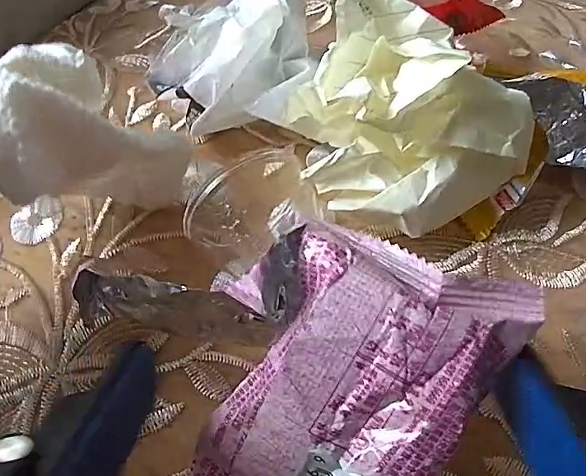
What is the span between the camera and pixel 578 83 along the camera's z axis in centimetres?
16.7

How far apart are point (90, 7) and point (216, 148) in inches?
7.91

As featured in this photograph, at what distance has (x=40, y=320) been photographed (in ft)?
0.523

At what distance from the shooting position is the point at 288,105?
0.564 feet

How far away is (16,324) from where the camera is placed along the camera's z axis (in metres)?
0.158

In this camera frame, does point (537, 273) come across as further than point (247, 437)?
Yes

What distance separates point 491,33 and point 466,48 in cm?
3.1

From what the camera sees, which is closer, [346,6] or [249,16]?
[346,6]

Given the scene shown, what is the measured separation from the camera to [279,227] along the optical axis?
0.183m

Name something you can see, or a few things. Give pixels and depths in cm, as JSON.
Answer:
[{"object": "red packet", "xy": [462, 12], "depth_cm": 22.4}, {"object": "pink snack wrapper", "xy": [351, 408], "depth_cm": 9.5}, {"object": "silver foil wrapper", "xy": [574, 123], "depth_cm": 16.9}, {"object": "white plastic bag", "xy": [244, 45], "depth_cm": 18.8}]

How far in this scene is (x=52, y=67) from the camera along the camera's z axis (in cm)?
13.5

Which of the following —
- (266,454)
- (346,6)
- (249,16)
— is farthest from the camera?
(249,16)

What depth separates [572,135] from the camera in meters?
0.170

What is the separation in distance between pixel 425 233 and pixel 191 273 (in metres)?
0.081

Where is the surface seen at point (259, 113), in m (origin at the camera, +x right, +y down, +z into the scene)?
(-0.013, -0.049, 0.195)

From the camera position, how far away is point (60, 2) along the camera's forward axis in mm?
309

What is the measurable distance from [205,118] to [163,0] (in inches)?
6.91

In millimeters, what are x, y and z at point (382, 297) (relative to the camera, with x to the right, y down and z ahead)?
(17, 12, 97)
